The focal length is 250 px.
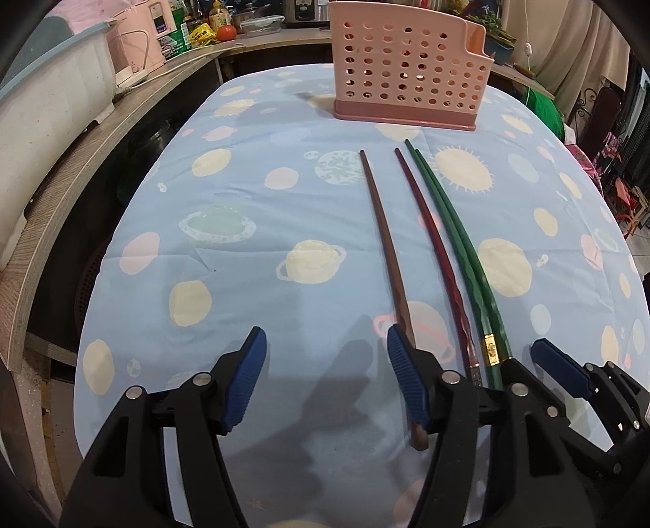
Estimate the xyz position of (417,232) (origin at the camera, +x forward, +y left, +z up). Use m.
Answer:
(0.172, -0.067, 0.022)

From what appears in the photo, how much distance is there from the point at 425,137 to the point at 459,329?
206 millimetres

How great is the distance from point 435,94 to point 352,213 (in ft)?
0.609

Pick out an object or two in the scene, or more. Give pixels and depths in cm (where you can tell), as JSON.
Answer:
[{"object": "brown chopstick", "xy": [382, 227], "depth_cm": 17.4}, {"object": "dark red chopstick", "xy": [430, 227], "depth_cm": 17.2}, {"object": "white tub", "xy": [48, 94]}, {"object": "pink perforated holder", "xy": [406, 68], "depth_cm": 19.1}, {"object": "pink appliance", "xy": [134, 44]}, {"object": "blue planet-print cloth", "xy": [252, 293], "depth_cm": 15.5}]

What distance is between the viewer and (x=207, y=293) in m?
0.155

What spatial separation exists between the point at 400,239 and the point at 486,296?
7.3 cm

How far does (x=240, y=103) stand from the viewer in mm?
305

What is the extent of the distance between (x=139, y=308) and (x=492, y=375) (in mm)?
249

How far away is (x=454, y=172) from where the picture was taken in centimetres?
20.4

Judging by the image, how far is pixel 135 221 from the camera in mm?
195

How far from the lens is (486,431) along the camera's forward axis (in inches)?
3.97

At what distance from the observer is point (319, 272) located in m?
0.160

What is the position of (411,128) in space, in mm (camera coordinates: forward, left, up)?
(242, -98, 154)

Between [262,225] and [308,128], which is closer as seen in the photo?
[262,225]

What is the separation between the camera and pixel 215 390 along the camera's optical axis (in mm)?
72

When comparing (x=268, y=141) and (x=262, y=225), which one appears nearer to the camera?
(x=262, y=225)

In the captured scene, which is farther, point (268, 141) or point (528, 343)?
point (268, 141)

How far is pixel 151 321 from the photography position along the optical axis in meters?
0.145
